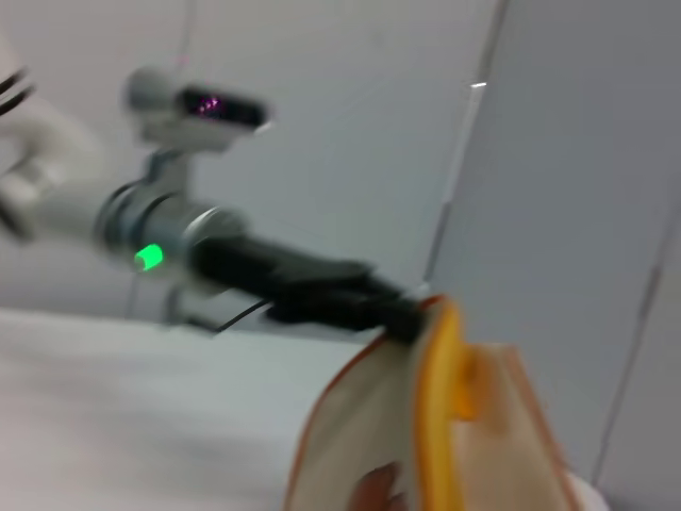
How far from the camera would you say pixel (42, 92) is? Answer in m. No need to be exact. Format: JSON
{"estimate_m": 0.71}
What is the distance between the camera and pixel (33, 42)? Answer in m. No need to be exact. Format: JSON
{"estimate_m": 0.70}
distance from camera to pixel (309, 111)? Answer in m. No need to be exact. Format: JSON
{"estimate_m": 0.84}
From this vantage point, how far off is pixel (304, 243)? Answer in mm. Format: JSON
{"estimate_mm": 895}
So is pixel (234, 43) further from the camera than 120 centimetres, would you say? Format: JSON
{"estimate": false}
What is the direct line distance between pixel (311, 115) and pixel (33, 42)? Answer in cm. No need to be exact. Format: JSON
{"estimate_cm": 33}
